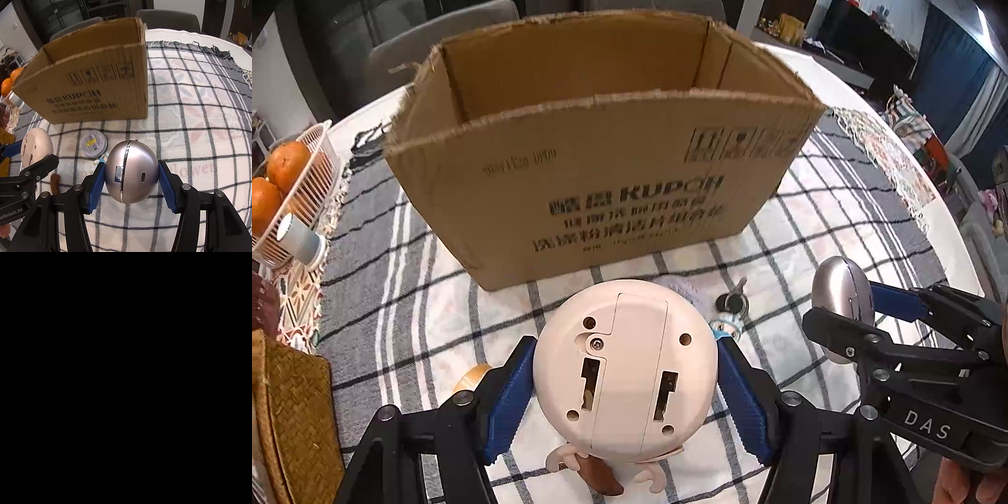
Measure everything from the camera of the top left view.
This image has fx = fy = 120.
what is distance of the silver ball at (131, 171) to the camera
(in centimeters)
The depth is 9 centimeters.
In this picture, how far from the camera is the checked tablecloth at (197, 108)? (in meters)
Around 0.22 meters.
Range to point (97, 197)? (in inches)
Roughly 3 inches.
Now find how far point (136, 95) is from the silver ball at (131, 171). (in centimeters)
They're about 10 centimeters apart.
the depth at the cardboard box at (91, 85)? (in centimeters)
I'd estimate 14 centimeters.
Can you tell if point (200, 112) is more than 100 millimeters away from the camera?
Yes
